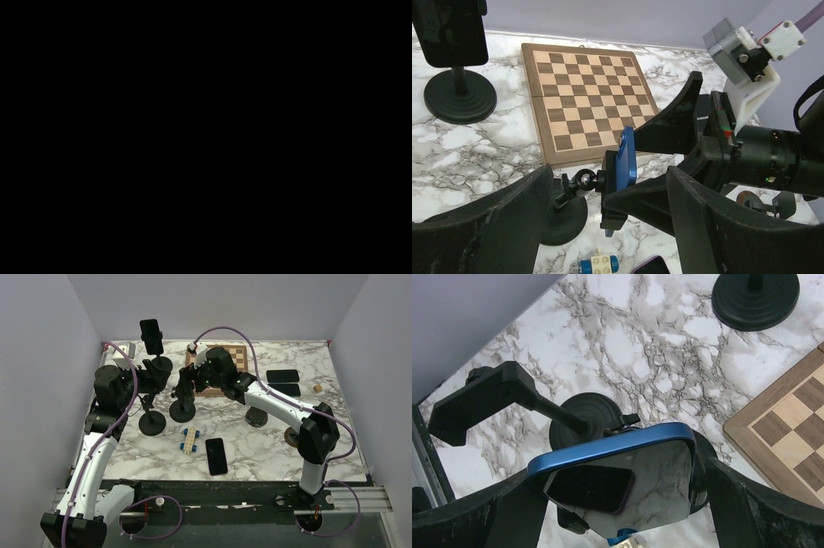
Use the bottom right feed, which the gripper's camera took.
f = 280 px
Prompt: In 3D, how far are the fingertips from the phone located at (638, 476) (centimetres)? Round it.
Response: 2 centimetres, roughly.

